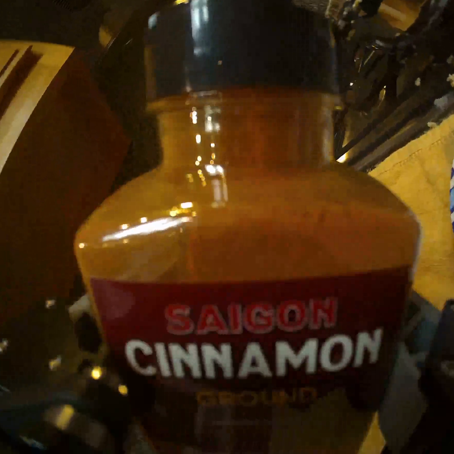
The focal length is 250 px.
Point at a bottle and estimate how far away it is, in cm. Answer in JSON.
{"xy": [247, 271], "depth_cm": 5.0}
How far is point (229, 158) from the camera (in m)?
0.060
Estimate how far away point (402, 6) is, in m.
0.230
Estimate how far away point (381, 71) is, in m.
0.370
